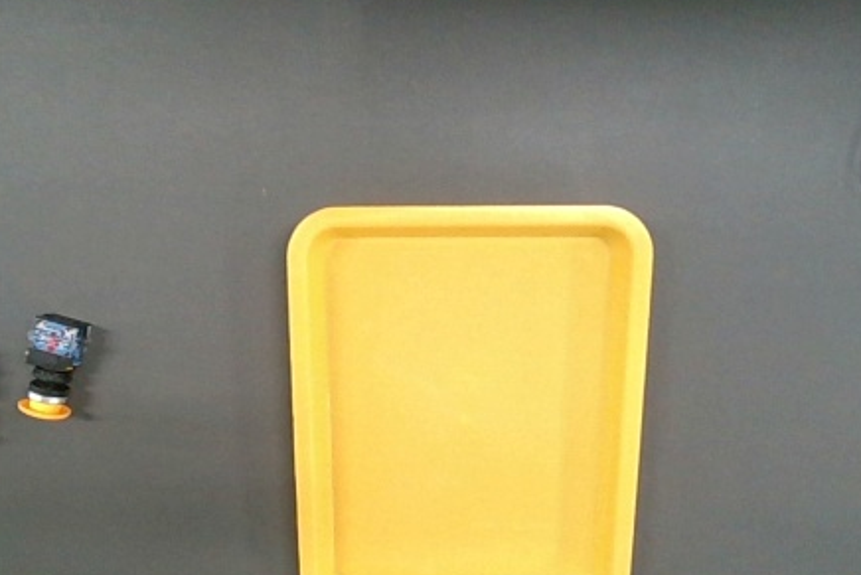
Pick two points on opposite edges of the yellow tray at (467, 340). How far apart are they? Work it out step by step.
Real span ≈ 26.2 cm
Edges: (295, 414), (640, 414)
Span in the image = 640 − 295 = 345 px
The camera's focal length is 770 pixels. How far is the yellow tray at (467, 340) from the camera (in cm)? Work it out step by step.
Distance = focal length × real span / span in the image = 770 × 26.2 / 345 = 58.5 cm
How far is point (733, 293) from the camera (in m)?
0.581
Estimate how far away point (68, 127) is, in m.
0.571
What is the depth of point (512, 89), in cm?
55.4
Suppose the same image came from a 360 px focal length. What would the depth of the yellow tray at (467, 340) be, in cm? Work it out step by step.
Distance = focal length × real span / span in the image = 360 × 26.2 / 345 = 27.3 cm
